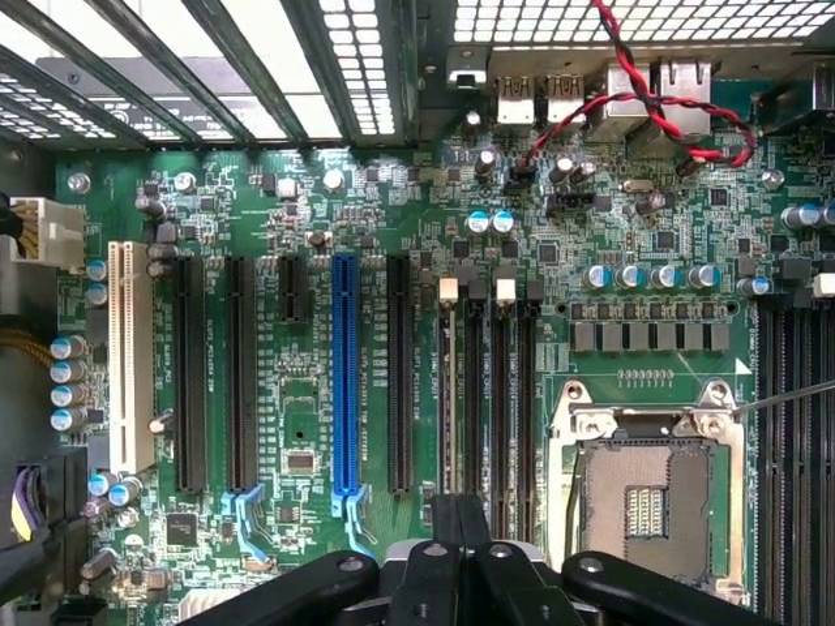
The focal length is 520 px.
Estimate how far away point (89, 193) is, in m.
0.20
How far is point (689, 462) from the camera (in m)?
0.20
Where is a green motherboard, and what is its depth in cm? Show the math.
Location: (500, 333)
Edges: (87, 385), (757, 365)
Size in the image = sqrt((757 - 87)^2 + (385 - 365)^2) = 670 px
Physical size ≈ 26.3 cm
Depth = focal length * physical size / size in the image = 520 * 26.3 / 670 = 20.4 cm
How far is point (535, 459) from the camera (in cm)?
19.9
